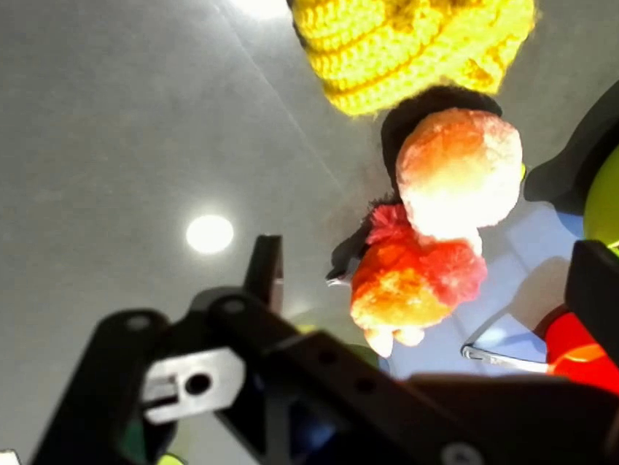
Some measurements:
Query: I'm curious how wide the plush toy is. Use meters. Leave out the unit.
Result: 0.082
